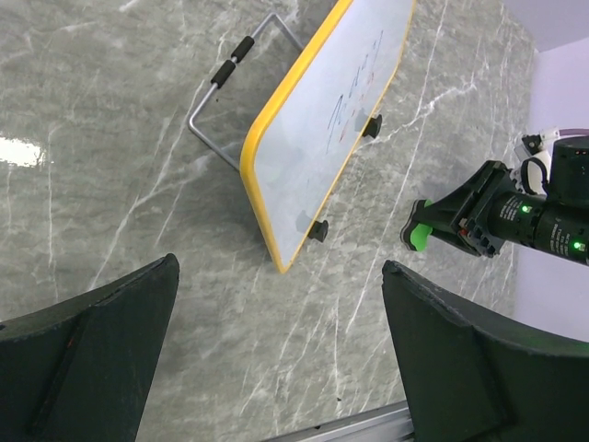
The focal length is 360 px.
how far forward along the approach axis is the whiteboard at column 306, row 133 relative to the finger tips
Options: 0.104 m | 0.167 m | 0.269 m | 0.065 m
0.104 m
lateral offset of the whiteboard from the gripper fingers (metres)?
Right 0.012 m.
